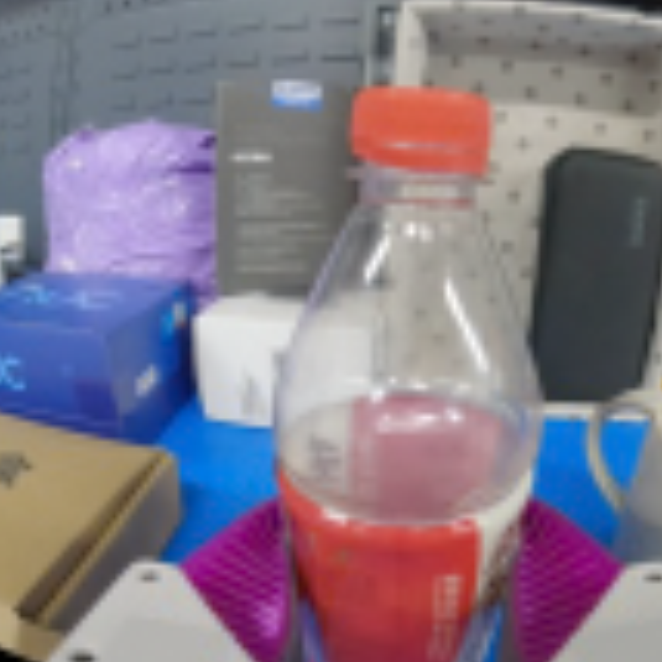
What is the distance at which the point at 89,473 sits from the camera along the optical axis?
26.5 cm

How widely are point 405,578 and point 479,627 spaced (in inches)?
1.44

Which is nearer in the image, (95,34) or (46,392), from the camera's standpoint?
(46,392)

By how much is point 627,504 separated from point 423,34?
387 mm

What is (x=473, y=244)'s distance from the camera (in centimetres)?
10.1

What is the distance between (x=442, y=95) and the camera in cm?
9.4

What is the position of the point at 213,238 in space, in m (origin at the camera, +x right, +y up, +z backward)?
(-0.116, 0.088, -0.515)

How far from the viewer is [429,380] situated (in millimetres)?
95

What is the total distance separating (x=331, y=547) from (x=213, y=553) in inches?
1.02

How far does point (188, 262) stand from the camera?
51.3cm

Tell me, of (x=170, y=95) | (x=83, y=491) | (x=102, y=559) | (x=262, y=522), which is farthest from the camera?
(x=170, y=95)

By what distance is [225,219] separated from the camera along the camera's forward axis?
47.0cm

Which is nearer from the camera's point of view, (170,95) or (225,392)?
(225,392)

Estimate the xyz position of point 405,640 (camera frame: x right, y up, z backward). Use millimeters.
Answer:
(15, -72, -110)

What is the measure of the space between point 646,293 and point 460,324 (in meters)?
0.37

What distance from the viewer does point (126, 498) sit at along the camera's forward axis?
26.2 centimetres

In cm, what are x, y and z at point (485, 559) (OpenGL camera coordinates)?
(3.1, -4.9, -10.4)

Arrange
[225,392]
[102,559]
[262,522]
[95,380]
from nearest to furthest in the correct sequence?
[262,522], [102,559], [95,380], [225,392]

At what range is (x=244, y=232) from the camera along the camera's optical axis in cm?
47.5

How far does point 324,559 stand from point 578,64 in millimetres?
469

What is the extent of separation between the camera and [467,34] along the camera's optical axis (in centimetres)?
40.6

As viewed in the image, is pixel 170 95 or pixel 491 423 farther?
pixel 170 95

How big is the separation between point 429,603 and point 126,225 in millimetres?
488
